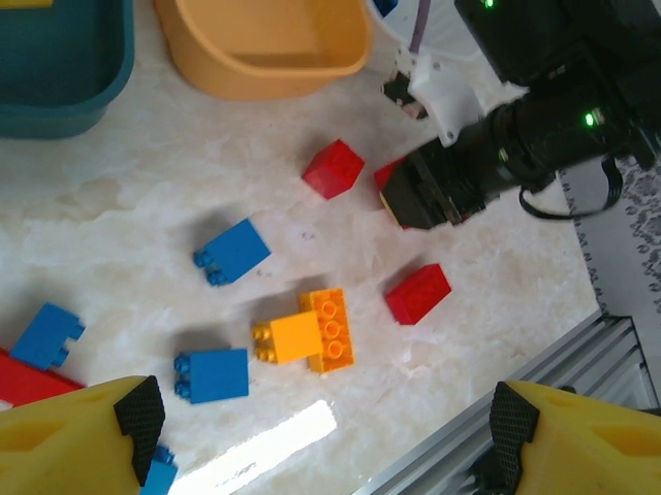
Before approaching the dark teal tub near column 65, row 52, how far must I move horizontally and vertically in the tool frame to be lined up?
left: 17.5cm, up: 7.4cm
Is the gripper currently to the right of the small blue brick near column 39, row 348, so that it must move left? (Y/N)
Y
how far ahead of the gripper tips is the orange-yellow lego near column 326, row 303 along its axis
20.5cm
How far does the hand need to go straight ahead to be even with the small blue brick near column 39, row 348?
10.1cm
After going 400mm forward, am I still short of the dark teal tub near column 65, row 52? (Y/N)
N
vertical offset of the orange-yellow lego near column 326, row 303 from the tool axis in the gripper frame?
down: 10.9cm
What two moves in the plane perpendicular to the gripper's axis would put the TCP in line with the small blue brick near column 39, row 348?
left: 15.4cm, down: 7.0cm
